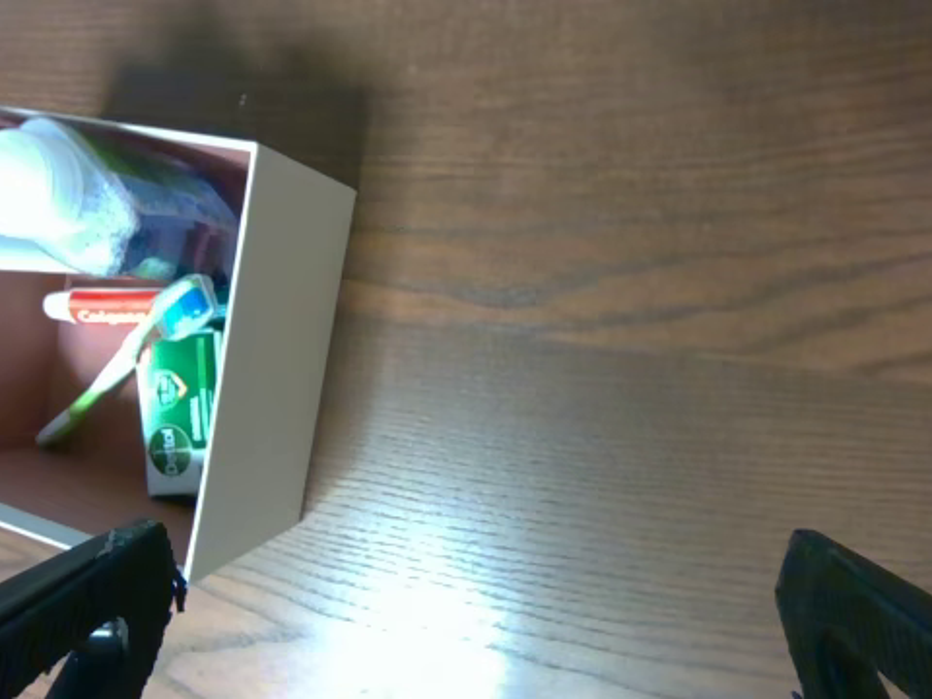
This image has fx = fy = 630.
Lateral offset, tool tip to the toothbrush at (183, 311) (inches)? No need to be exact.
Left by 6in.
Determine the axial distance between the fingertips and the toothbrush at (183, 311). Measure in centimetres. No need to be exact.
22cm.
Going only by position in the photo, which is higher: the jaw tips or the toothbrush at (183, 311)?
The toothbrush at (183, 311).
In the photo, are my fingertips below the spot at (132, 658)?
No.
